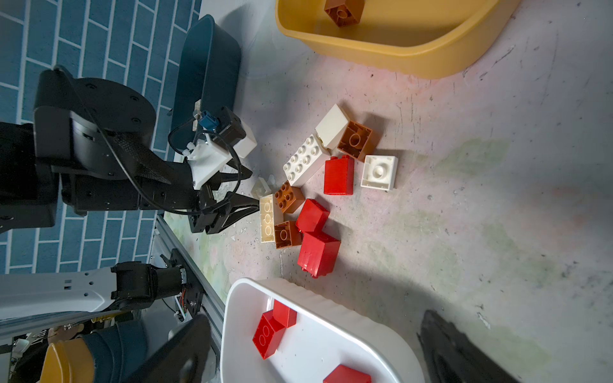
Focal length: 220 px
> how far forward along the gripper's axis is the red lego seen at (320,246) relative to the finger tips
12.9cm
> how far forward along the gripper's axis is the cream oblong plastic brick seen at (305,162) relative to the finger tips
21.1cm
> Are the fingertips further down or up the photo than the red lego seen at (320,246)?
down
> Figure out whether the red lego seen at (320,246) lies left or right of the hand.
right
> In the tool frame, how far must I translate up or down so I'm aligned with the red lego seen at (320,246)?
6.5cm down
